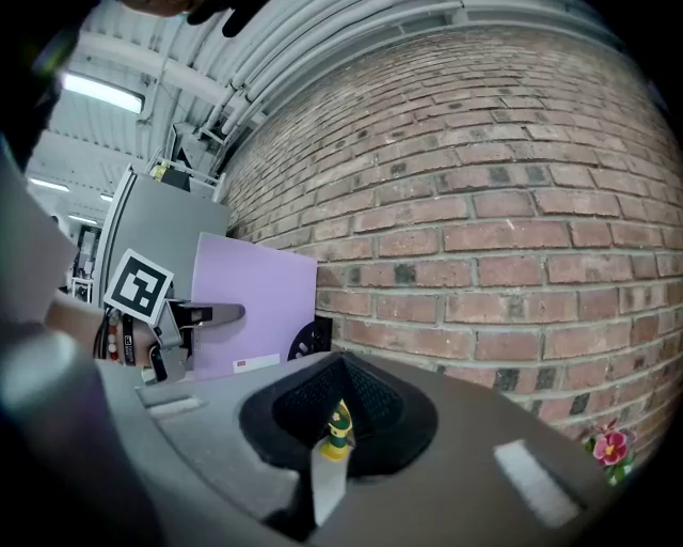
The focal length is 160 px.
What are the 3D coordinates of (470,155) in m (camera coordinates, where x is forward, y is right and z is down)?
(0.232, 0.260, -0.235)

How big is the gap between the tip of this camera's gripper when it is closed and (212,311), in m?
0.188

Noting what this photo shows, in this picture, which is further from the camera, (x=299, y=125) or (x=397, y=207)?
(x=299, y=125)

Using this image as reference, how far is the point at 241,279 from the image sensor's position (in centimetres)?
24.5

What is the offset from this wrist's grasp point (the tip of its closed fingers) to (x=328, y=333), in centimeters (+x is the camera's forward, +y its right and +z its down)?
(23.7, -2.3, 8.5)

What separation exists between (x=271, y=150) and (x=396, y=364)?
3.609ft

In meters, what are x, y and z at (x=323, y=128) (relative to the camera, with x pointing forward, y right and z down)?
(0.509, -0.070, -0.561)

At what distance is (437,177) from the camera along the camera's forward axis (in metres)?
0.269

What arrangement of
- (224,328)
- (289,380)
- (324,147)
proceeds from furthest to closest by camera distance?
(324,147), (224,328), (289,380)

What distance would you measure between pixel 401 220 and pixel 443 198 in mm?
92

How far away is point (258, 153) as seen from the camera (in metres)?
0.885

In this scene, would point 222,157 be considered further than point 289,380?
Yes

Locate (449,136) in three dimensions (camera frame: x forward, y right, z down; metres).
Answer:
(0.256, 0.242, -0.303)

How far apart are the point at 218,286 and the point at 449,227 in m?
0.399

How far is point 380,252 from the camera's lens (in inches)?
12.49

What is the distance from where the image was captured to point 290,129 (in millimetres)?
681

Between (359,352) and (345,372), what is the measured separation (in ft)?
0.774

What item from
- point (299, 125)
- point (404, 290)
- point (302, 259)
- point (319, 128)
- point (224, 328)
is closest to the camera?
point (224, 328)

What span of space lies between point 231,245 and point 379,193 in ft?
1.031

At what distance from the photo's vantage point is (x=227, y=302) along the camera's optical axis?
22.5 centimetres

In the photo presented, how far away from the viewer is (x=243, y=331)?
0.793 feet

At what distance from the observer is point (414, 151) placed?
0.301 metres

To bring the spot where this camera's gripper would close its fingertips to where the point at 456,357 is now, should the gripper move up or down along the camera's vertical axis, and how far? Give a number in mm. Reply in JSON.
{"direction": "down", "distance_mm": 88}

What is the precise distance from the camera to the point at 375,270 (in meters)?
0.318

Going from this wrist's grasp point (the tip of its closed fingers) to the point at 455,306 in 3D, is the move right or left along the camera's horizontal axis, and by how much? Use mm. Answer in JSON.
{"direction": "right", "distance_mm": 193}

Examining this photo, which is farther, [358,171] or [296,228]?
[296,228]

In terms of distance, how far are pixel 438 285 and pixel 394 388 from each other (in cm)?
23.5
